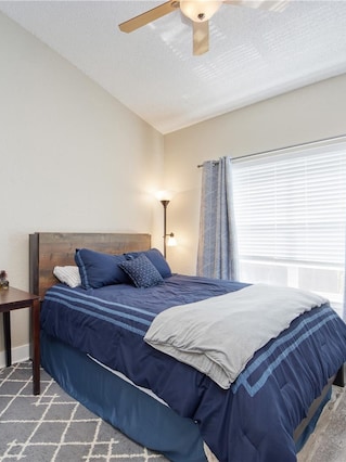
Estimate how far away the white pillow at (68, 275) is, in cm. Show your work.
Edge pixels: (53, 274), (80, 274)
Physical size ~ 25.4 cm
Apparent size = 80 - 53 = 27 px
Focal length ~ 300 px
Distance from the camera = focal length * physical size / apparent size = 300 * 25.4 / 27 = 282.2 cm
